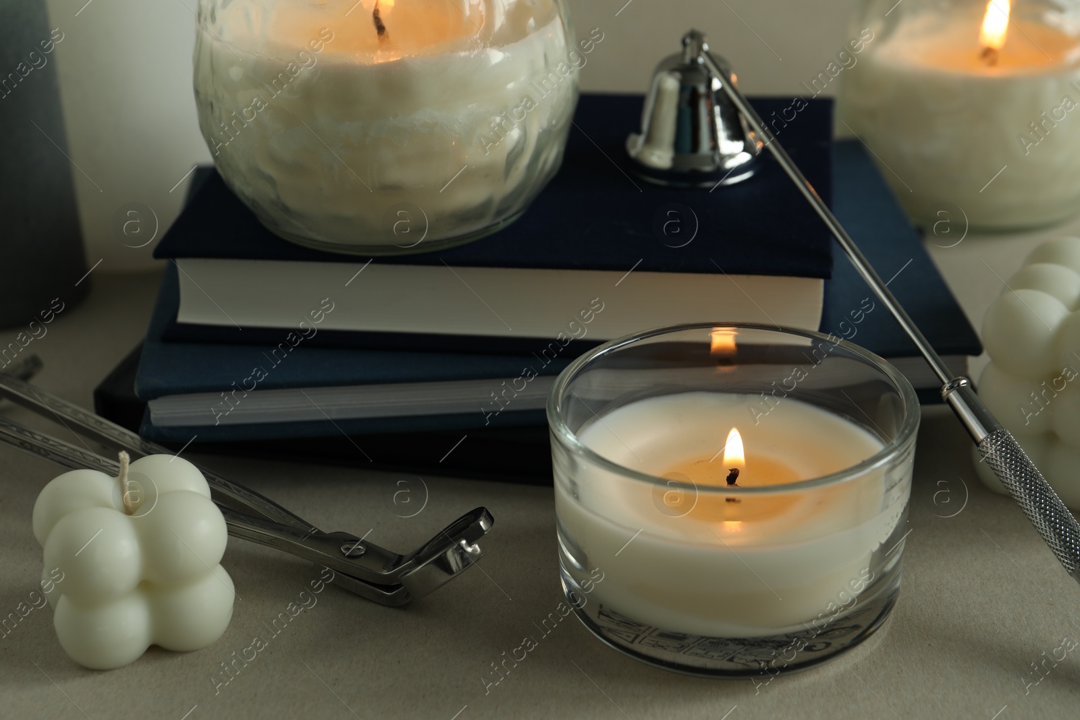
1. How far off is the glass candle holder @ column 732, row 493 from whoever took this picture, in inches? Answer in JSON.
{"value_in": 12.7}
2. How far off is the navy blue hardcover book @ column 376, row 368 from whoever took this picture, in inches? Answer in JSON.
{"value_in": 16.1}
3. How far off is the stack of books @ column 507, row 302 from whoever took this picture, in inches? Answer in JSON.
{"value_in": 16.3}
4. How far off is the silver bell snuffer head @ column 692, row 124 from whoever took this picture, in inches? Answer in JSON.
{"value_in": 18.2}
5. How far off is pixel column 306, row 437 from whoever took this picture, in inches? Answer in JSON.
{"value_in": 16.3}
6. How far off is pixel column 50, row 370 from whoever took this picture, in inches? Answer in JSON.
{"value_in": 18.4}
